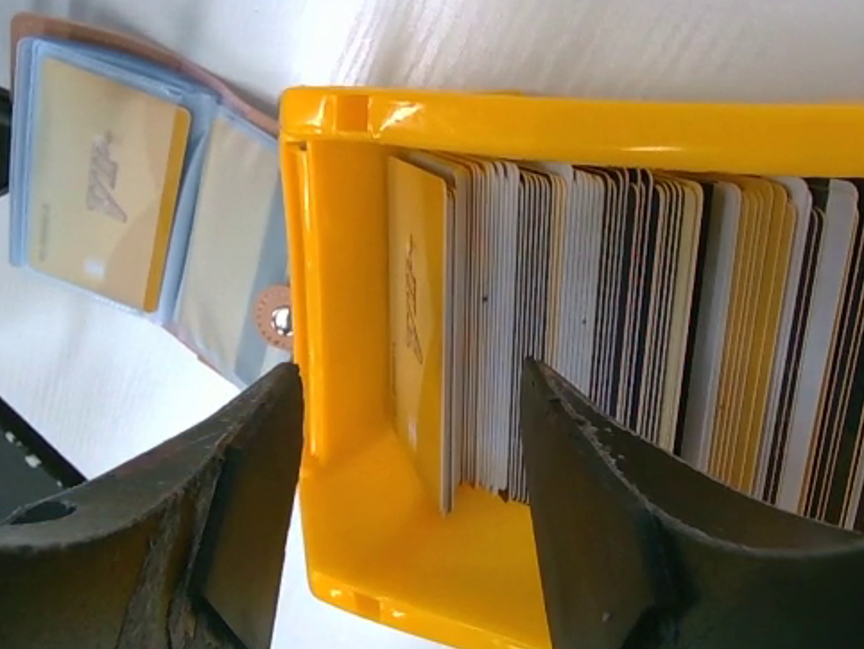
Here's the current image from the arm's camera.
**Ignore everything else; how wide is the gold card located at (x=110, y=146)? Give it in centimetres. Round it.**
5 centimetres

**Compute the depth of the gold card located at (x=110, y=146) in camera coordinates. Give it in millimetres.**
248 millimetres

